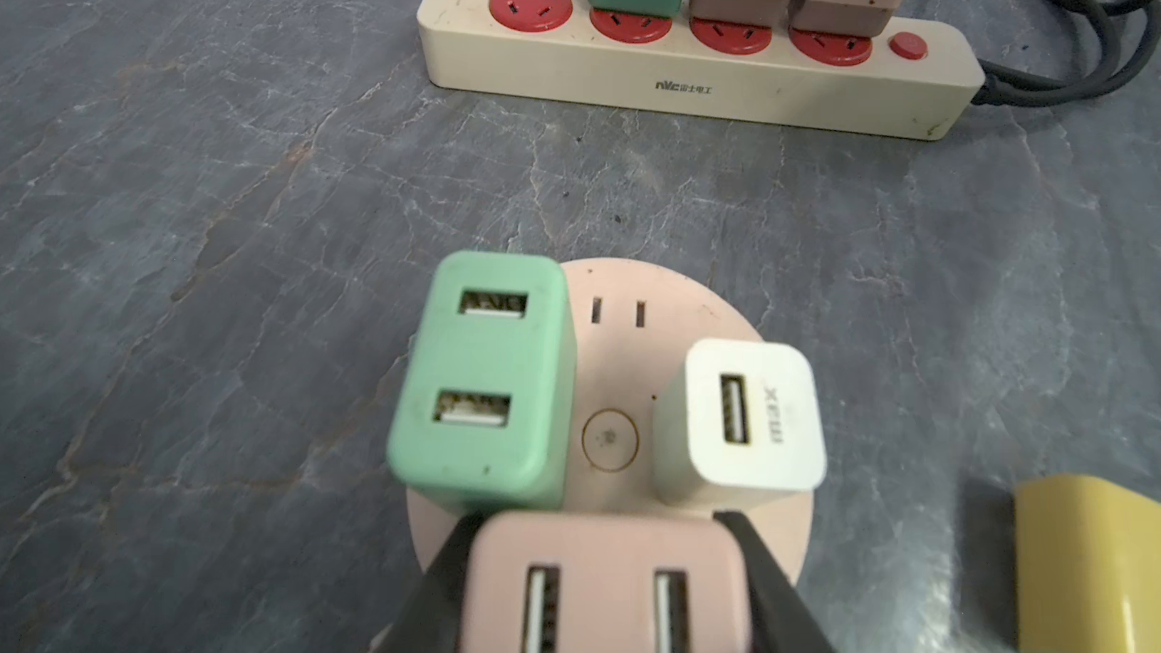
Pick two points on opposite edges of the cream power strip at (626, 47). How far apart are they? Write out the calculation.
Real size ≈ 24.0 cm
Opposite edges: (418, 24), (980, 86)
Size in the image = √((980 - 418)² + (86 - 24)²) = 565 px
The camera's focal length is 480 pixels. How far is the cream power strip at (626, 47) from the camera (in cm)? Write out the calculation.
Distance = focal length × real size / size in the image = 480 × 24.0 / 565 = 20.4 cm
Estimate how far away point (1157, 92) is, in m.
0.26
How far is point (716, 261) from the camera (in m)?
0.18
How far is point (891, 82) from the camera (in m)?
0.20
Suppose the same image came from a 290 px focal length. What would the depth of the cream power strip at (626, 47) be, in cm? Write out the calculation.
Distance = focal length × real size / size in the image = 290 × 24.0 / 565 = 12.3 cm
